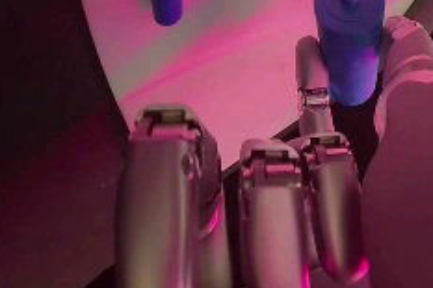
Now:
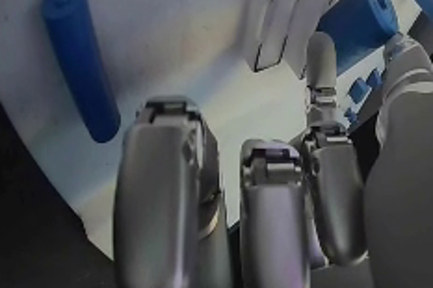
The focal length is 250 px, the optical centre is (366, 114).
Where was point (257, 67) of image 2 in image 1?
out of view
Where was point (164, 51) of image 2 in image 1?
out of view
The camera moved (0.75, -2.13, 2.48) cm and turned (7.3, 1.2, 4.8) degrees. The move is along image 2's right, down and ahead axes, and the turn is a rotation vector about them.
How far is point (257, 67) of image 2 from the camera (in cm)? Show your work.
Same point in image 1: out of view, so can't triangulate
Depth by eye ~ 12.5 cm
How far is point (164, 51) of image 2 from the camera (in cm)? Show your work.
Same point in image 1: out of view, so can't triangulate
Depth by eye ~ 8.4 cm
